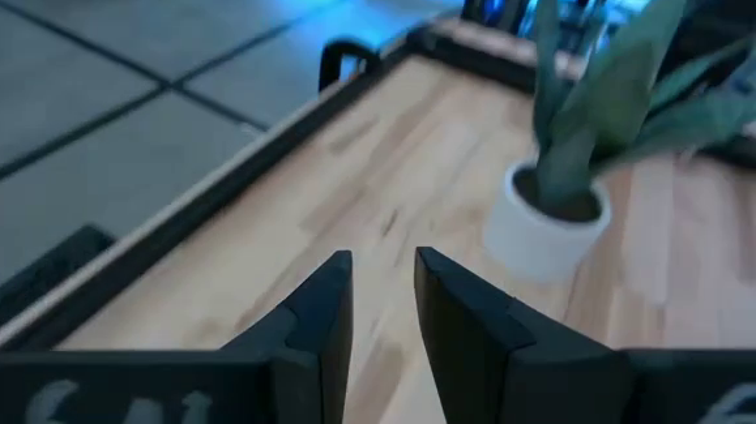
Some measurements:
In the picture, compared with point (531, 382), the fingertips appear higher.
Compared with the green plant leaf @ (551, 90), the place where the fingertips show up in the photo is lower.
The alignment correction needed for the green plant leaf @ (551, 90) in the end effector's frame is 0.158 m to the right and 0.018 m up.
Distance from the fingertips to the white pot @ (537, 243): 0.296 m.
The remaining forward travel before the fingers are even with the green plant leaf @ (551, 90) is 0.251 m.
